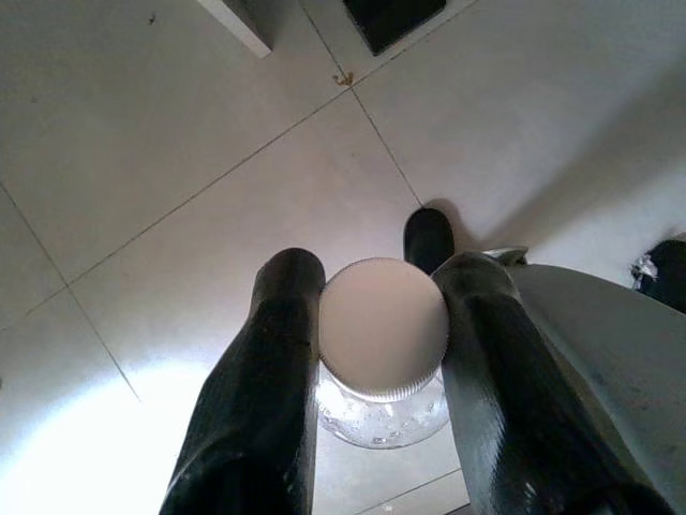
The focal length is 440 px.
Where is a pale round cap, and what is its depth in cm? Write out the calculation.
Location: (382, 308)
Edge pixels: (383, 259), (383, 400)
Size in the image = 400 − 259 = 141 px
Actual size ≈ 2.8 cm
Distance from the camera = focal length × actual size ÷ size in the image = 440 × 2.8 ÷ 141 = 8.7 cm
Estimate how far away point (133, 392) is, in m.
0.74
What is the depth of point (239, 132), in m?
0.64
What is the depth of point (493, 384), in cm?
6.4
